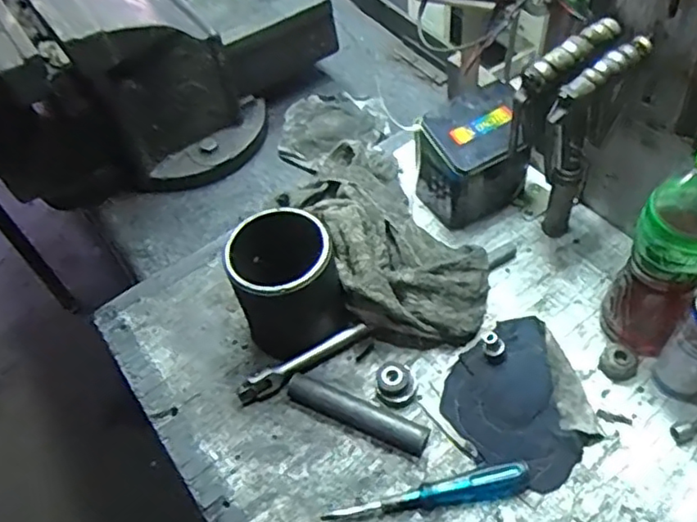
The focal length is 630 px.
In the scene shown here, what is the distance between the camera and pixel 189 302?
785 mm

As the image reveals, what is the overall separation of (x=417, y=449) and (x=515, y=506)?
0.108 metres

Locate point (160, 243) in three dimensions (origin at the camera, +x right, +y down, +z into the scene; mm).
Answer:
(-261, -25, 886)

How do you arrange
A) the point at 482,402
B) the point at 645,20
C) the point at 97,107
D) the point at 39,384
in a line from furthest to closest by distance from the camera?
the point at 39,384, the point at 97,107, the point at 482,402, the point at 645,20

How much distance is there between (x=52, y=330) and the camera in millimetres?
1790

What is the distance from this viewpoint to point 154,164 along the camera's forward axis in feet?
3.083

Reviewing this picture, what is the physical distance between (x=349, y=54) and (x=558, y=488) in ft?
2.611

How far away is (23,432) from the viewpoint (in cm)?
166.9

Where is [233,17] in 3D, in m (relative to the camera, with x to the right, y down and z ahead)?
(-0.164, -0.349, 0.908)

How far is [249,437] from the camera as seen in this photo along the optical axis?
0.673 m

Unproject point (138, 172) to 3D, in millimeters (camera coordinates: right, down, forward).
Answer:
(-307, -130, 933)

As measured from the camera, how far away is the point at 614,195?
76.6 cm

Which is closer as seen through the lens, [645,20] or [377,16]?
[645,20]

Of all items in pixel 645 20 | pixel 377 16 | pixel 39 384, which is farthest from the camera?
pixel 39 384

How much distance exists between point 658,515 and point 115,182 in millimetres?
802

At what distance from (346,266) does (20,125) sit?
438 millimetres

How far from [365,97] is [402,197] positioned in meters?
0.313

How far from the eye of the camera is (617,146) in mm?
713

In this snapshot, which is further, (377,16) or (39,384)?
(39,384)

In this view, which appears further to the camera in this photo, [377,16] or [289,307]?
[377,16]

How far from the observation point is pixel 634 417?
63.8cm

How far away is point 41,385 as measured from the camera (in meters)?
1.725

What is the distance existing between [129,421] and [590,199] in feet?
4.465
